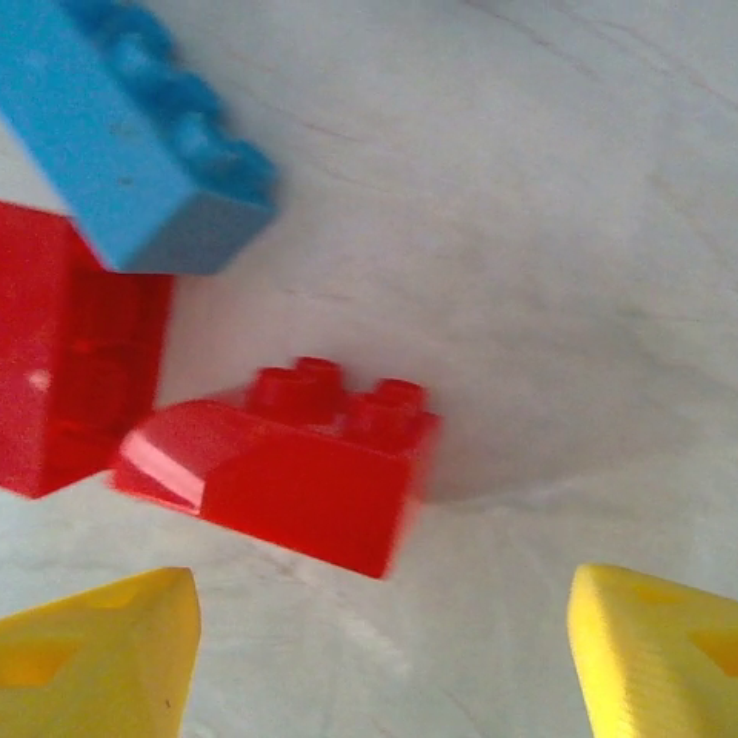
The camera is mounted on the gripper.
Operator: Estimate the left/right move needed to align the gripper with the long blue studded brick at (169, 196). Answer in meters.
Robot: left by 0.031
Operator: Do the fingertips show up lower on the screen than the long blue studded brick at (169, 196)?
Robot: yes
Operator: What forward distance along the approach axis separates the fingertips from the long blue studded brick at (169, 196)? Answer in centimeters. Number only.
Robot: 2.2
